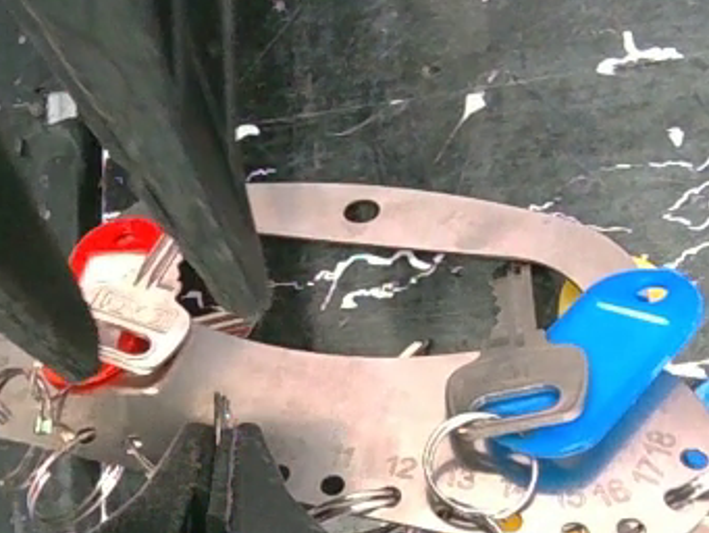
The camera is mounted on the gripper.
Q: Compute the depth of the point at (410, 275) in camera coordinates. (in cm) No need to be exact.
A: The distance from the camera to the point at (410, 275) comes out to 20 cm.
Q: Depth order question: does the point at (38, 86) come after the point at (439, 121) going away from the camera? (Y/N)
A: Y
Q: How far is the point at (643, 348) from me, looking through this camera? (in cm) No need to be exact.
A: The distance from the camera to the point at (643, 348) is 16 cm.
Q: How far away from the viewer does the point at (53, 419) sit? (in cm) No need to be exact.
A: In this image, the depth of the point at (53, 419) is roughly 17 cm.
